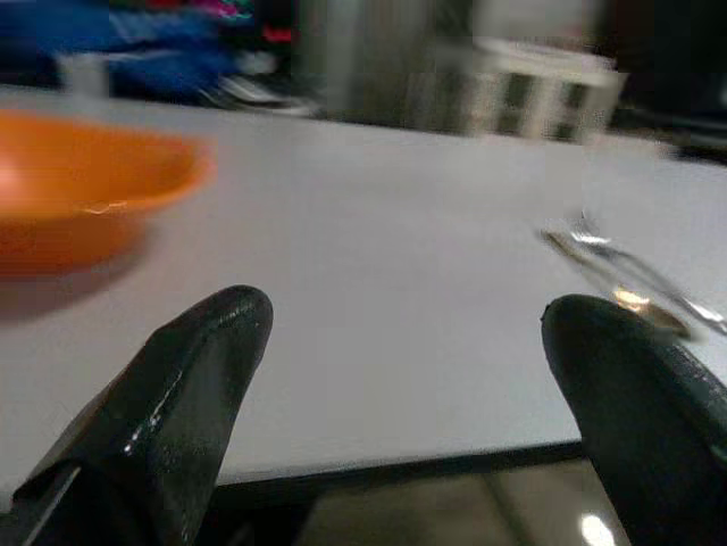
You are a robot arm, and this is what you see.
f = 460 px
What is the range offset of the surface at (x=98, y=324) behind the surface at (x=341, y=455) (inches)? Leave out the unit.
1.5
Does the surface at (x=642, y=503) lie beyond 1.2 inches of the camera? Write 1 for yes and 0 for no.
1
Tell me how far into the scene the surface at (x=549, y=238) sits, measured from the camera. (Unit: inches) Leave out the unit.
16.5
